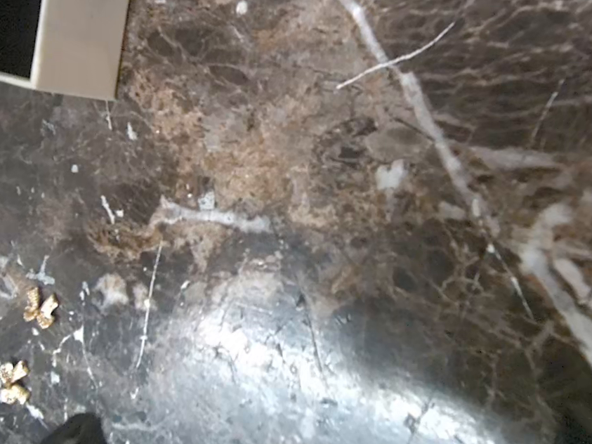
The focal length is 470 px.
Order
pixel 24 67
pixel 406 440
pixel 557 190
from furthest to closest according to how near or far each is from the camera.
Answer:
pixel 24 67
pixel 406 440
pixel 557 190

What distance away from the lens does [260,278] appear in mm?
151

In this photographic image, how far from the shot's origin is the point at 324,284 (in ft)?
0.465

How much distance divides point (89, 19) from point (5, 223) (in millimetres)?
94

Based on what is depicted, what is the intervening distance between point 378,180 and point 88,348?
125 millimetres

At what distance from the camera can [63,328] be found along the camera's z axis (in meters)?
0.191

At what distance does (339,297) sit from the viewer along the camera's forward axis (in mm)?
140

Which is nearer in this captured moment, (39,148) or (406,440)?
(406,440)

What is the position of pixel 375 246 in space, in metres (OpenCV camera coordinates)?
(0.023, 0.006, 0.133)

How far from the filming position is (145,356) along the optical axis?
0.572ft

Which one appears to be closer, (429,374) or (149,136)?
(429,374)

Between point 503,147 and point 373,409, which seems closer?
point 503,147

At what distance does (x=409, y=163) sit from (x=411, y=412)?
6.4 centimetres

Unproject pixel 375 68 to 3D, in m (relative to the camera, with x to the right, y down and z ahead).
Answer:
(0.023, -0.041, 0.128)

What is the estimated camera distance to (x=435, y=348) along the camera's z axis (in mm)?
129

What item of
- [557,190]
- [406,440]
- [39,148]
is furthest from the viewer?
[39,148]

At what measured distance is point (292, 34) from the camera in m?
0.138

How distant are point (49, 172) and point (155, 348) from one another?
0.076 m

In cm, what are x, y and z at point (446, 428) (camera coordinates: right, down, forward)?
(4.1, 5.1, 13.0)

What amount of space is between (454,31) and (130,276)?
5.15 inches

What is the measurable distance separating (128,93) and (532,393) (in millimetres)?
152

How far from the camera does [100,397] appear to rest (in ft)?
0.608

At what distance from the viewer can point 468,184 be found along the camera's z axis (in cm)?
12.0
